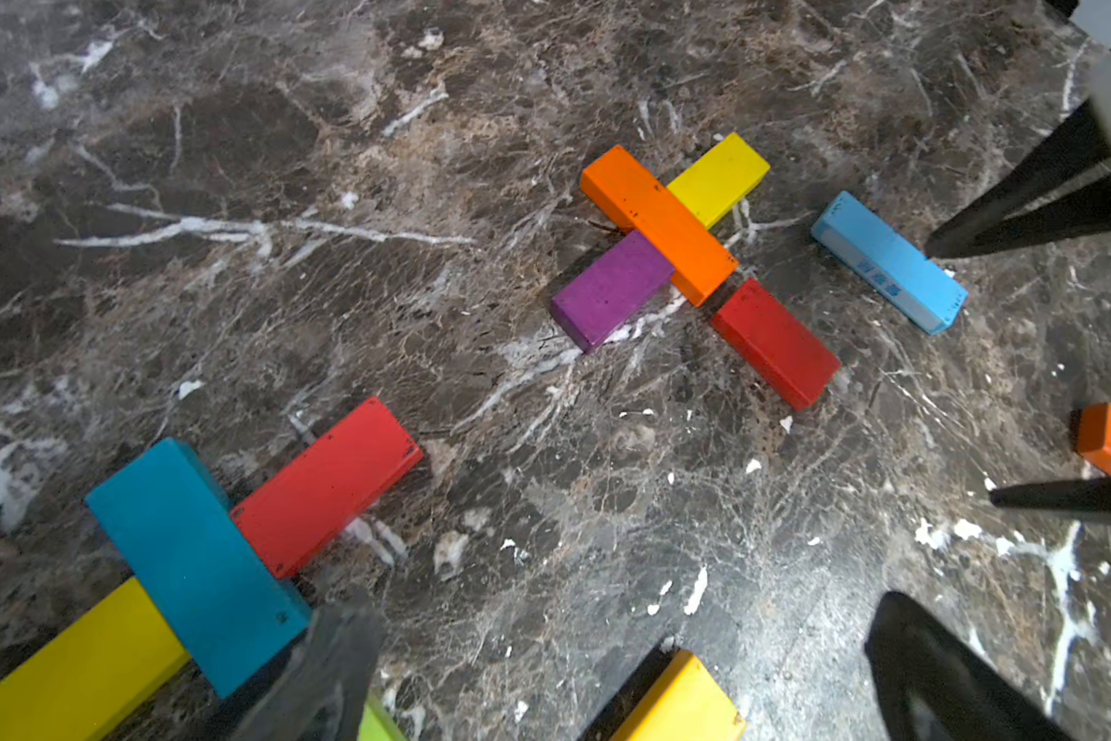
Question: What's the distance from my viewpoint to the red bar at <325, 487> in m? Tell me briefly.
Answer: The red bar at <325, 487> sits about 0.193 m away.

Question: Is the red bar at <325, 487> more than 0.02 m wide, edge to edge? (yes/no)
Answer: Yes

Question: If you measured straight from the teal block at <198, 562> to the red bar at <325, 487> with a ruler, what would you get in m? Tell me briefly.
Answer: I get 0.043 m.

Question: From the camera, how far is the teal block at <198, 562> in m? Tell me briefly.
Answer: Maybe 0.176 m.

